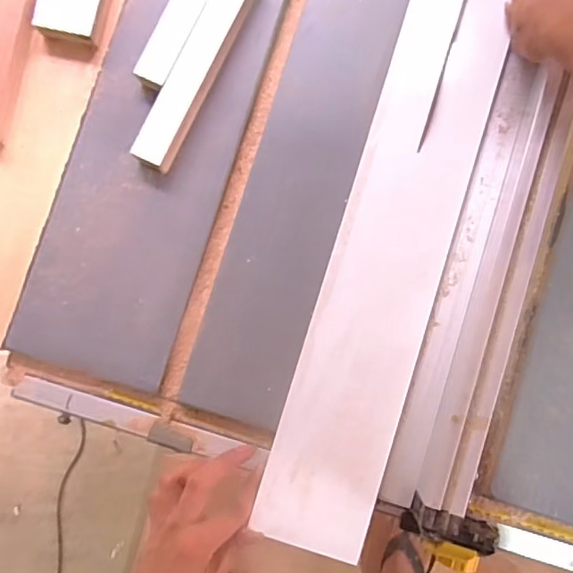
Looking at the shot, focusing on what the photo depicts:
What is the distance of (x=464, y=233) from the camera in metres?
0.504

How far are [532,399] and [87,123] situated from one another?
0.499 m

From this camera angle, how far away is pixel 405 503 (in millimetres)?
468

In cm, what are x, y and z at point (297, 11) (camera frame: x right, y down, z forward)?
(1.5, -27.1, 58.2)

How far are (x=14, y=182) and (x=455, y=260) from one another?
430 millimetres

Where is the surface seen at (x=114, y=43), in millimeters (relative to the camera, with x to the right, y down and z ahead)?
(-164, -236, 592)

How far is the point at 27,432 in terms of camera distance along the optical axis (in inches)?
55.60

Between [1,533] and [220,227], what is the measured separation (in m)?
1.238

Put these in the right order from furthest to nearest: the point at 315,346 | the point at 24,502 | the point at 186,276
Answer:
the point at 24,502
the point at 186,276
the point at 315,346

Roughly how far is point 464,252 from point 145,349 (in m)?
0.312

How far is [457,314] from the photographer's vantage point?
1.609 ft

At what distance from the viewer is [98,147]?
0.574 m

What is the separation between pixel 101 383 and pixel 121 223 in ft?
0.505

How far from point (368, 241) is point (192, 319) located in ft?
0.597

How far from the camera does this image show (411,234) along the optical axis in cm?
50.2

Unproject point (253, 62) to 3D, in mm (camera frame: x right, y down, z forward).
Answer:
(-29, -218, 576)

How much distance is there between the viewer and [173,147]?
55.7 cm

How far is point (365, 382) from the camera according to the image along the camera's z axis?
19.07 inches

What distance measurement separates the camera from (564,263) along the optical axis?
1.637 feet

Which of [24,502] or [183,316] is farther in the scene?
[24,502]

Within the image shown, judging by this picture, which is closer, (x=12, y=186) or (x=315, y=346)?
(x=315, y=346)

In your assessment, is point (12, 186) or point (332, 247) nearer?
point (332, 247)

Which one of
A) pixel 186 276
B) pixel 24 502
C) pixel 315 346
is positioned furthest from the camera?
pixel 24 502
